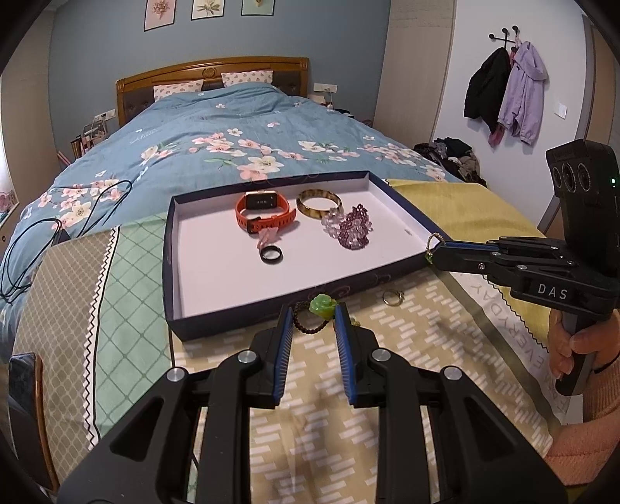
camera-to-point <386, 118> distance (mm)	2215
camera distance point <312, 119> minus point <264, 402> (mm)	1102
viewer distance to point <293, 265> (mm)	237
